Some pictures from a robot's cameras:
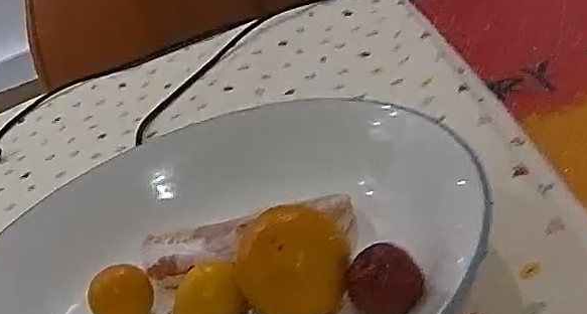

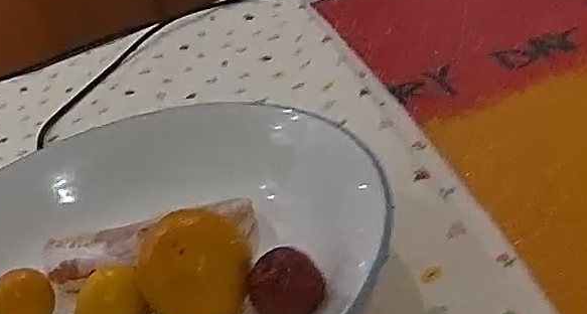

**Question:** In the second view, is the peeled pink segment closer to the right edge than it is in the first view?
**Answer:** No.

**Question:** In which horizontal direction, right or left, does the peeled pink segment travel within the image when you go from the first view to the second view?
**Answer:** Left.

